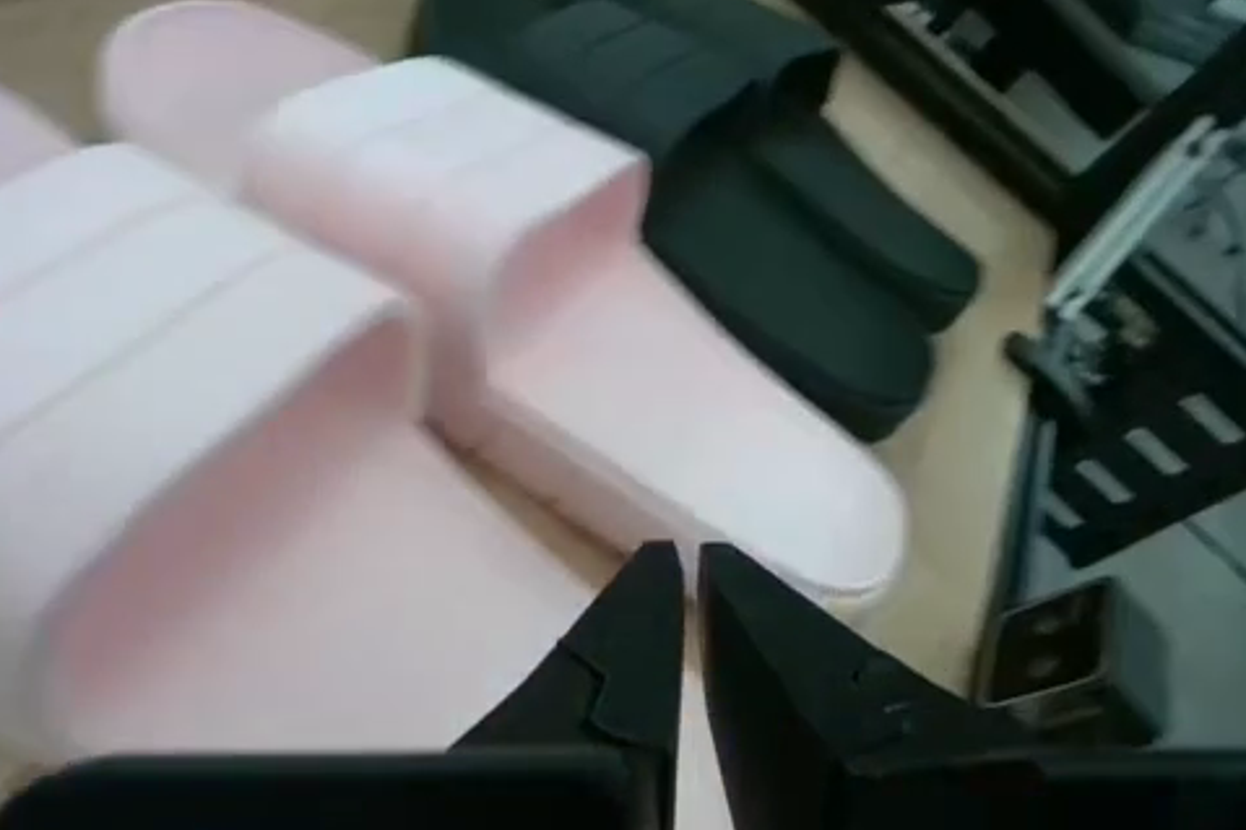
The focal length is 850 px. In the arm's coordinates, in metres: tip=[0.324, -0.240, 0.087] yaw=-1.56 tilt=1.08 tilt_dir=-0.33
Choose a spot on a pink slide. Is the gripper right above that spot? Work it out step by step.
Pink slide: pixel (430, 173)
Going straight down, the gripper lands at: (457, 745)
Error right in the image ≈ -0.034 m
Error up in the image ≈ 0.124 m
Image right, in the arm's axes = (cos(yaw), sin(yaw)) = (cos(-1.56), sin(-1.56)) = (0.011, -1.000)
Image up, in the arm's axes = (-sin(yaw), cos(yaw)) = (1.000, 0.011)
Move = error right × image right + error up × image up = -0.034 × (0.011, -1.000) + 0.124 × (1.000, 0.011) = (0.124, 0.035) m
Goal = tip + move = (0.324, -0.240) + (0.124, 0.035) = (0.448, -0.205) m
Length of the move = √(0.124² + 0.035²) = 0.129 m
Lined up (within 0.02 m)? 0.129 ≥ 0.02, so no
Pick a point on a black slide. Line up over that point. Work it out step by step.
Black slide: pixel (591, 58)
Going straight down, the gripper lands at: (457, 745)
Error right in the image ≈ 0.010 m
Error up in the image ≈ 0.220 m
Image right, in the arm's axes = (cos(yaw), sin(yaw)) = (cos(-1.56), sin(-1.56)) = (0.011, -1.000)
Image up, in the arm's axes = (-sin(yaw), cos(yaw)) = (1.000, 0.011)
Move = error right × image right + error up × image up = 0.010 × (0.011, -1.000) + 0.220 × (1.000, 0.011) = (0.220, -0.008) m
Goal = tip + move = (0.324, -0.240) + (0.220, -0.008) = (0.544, -0.248) m
Length of the move = √(0.220² + (-0.008)²) = 0.220 m
Lined up already (within 0.02 m)? 0.220 ≥ 0.02, so no
